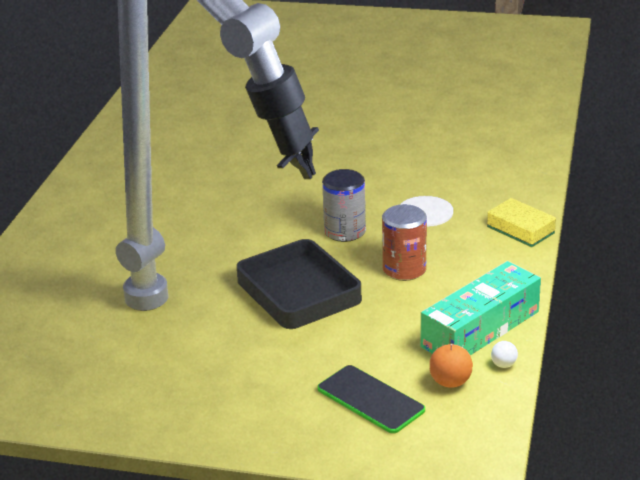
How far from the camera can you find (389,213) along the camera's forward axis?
2.22 meters

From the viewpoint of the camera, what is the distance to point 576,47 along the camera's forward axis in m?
3.02

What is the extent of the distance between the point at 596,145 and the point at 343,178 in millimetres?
1827

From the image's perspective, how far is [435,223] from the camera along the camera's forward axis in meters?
2.39

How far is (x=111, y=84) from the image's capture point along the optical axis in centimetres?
444.9

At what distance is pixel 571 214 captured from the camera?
11.954ft

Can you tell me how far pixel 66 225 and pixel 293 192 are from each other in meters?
0.42

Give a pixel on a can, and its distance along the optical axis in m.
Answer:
[344,205], 2.313 m

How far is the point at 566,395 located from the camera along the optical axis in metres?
2.99

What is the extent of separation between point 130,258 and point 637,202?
1.94 m

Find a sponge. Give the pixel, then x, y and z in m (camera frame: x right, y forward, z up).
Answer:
[521,222], at (0.350, 2.328, 0.030)

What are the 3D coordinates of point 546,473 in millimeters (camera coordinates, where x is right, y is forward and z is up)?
(469, 2776, -483)

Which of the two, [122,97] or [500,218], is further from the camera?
[500,218]

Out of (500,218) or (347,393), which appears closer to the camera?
(347,393)

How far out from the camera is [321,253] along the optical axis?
2.28 m

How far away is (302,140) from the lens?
6.046 feet

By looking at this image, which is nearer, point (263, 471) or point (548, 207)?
point (263, 471)

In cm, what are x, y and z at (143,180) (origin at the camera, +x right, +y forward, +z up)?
(-27.3, 207.6, 9.2)

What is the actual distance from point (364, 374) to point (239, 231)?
48.4 centimetres
